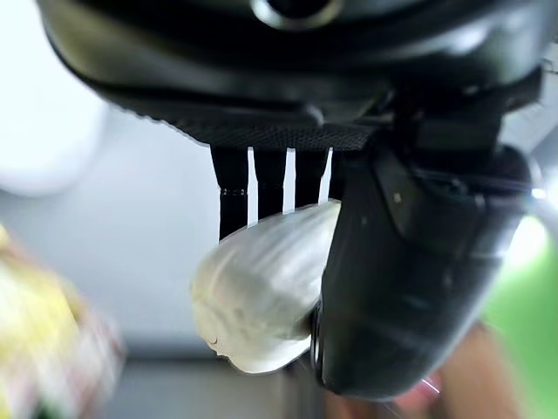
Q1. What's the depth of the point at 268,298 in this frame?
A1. Depth: 3.8 inches.

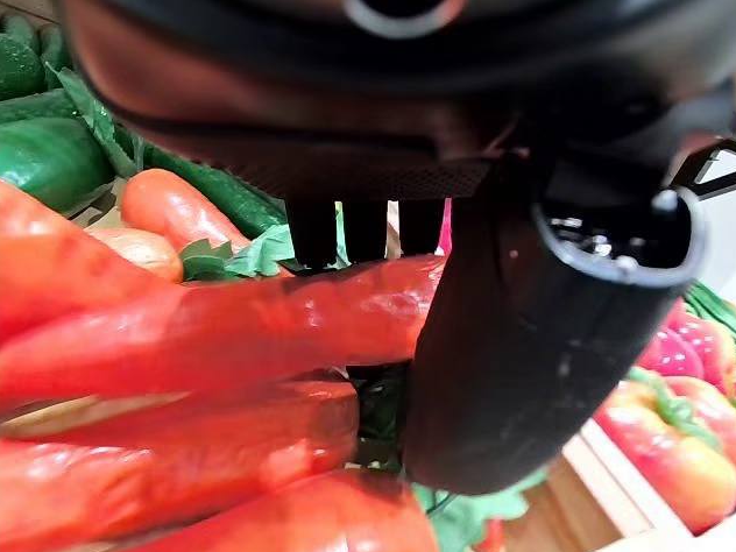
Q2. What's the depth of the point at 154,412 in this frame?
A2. Depth: 3.4 inches.

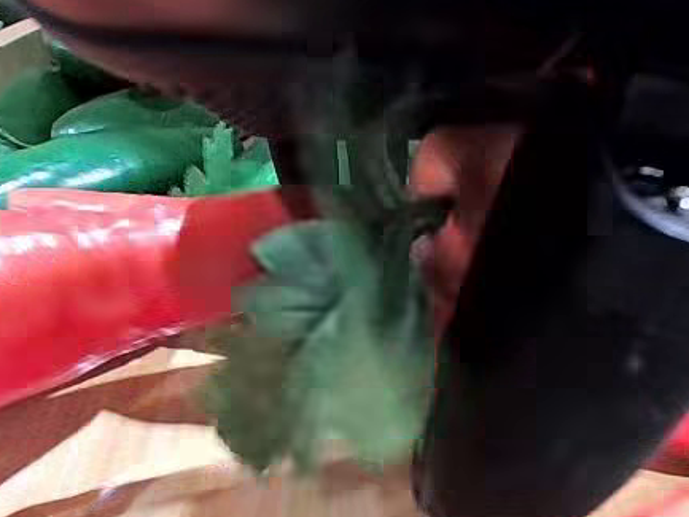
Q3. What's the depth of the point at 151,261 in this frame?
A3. Depth: 3.6 inches.

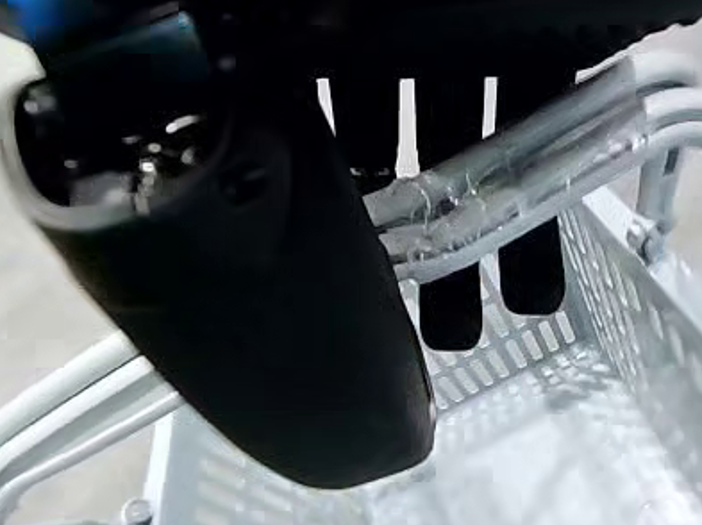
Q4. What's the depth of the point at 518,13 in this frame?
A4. Depth: 2.3 inches.

